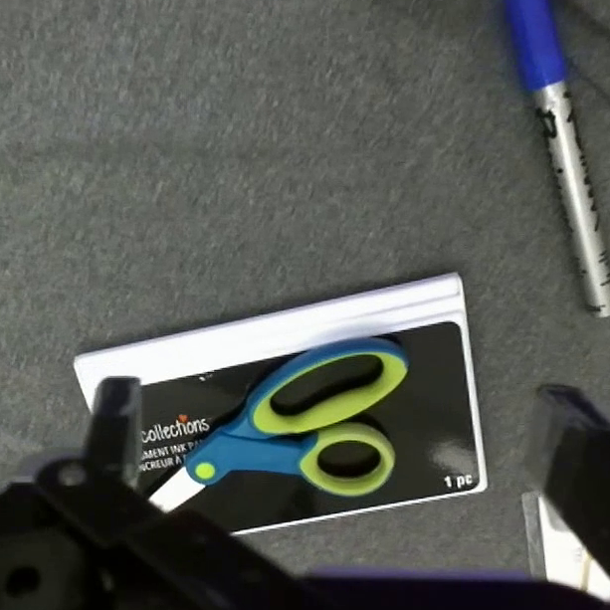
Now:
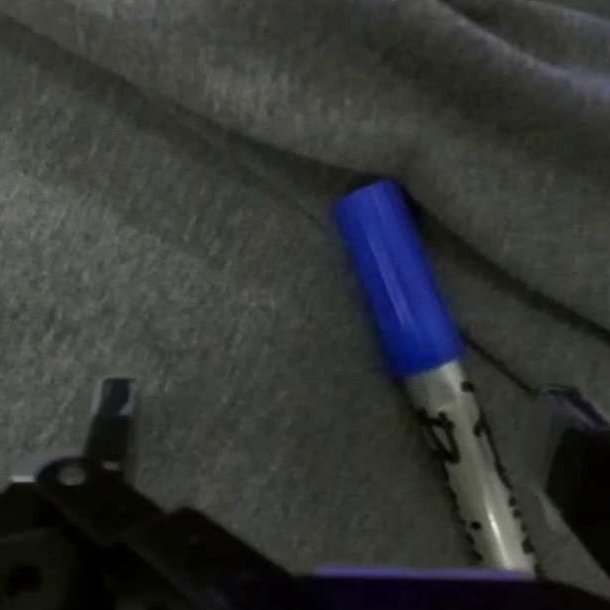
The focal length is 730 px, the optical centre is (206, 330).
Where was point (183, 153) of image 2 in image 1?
out of view
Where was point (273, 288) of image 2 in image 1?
[458, 38]
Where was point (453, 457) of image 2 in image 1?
[554, 134]
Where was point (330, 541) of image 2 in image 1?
[479, 183]
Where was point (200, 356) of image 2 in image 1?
[413, 82]
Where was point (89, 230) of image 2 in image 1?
[352, 8]
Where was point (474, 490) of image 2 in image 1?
[563, 152]
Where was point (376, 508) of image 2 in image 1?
[506, 165]
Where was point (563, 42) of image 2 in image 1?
out of view
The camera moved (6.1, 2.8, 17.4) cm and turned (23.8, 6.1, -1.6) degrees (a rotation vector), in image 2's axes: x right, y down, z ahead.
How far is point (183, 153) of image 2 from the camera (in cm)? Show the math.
In image 1: out of view, so can't triangulate
Estimated depth ≈ 19.0 cm
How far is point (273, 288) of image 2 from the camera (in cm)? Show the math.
In image 1: (458, 38)
Lens distortion: small
Corrected for the turn = (458, 38) rotated by (-23.8, -6.1, 1.6) degrees = (362, 365)
Shift in x = 362 - 273 = 89 px
Pixels from centre = 362 - 206 = 156 px
Depth = (focal length * move right - pixels from centre * move ahead) / shift = (730 * 6.1 - 156 * 17.4) / 89 = (4453 - 2714.4) / 89 = 1738.6 / 89 = 19.5 cm
